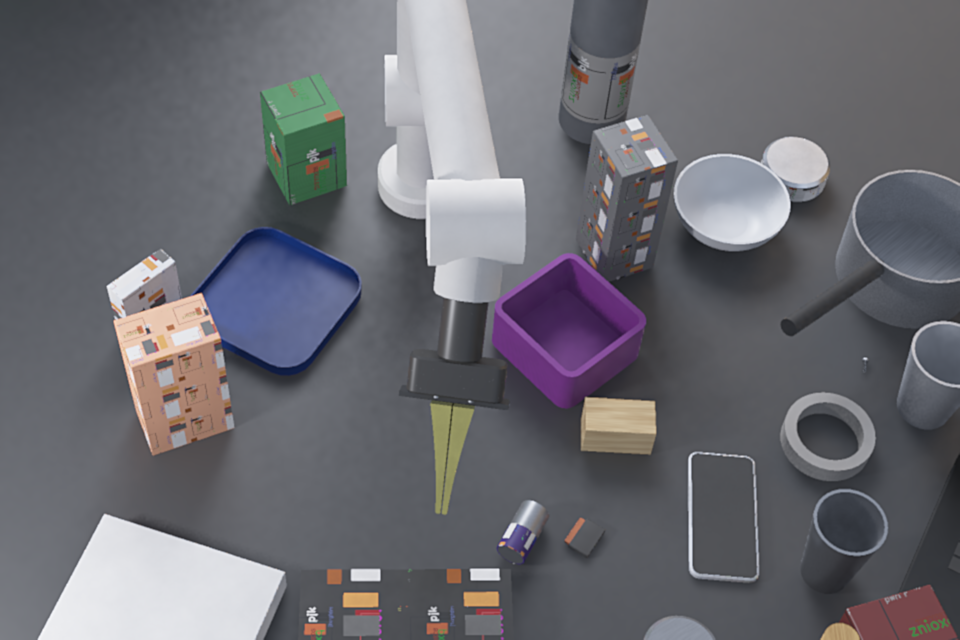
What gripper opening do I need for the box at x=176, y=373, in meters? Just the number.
0.10

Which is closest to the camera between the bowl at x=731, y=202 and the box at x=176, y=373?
box

